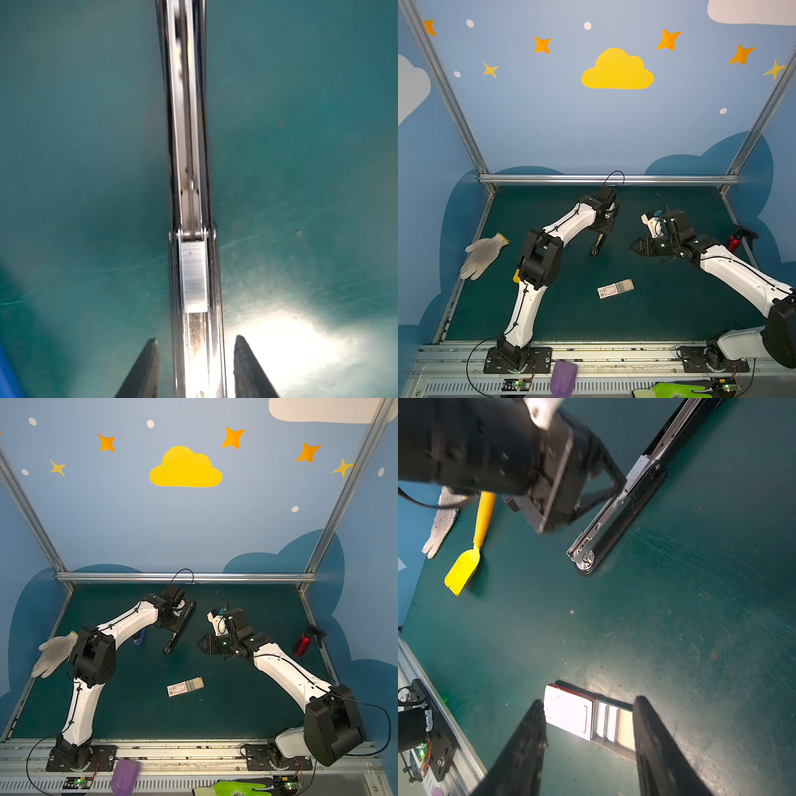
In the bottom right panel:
Tell me the along-axis distance from the gripper's tips to the yellow scoop at column 466, row 564.
[A] 8.1 cm
[B] 16.7 cm
[C] 34.5 cm
[D] 3.9 cm
=> [C]
Is the yellow scoop at column 466, row 564 to the gripper's left or to its right?
[A] left
[B] right
=> [A]
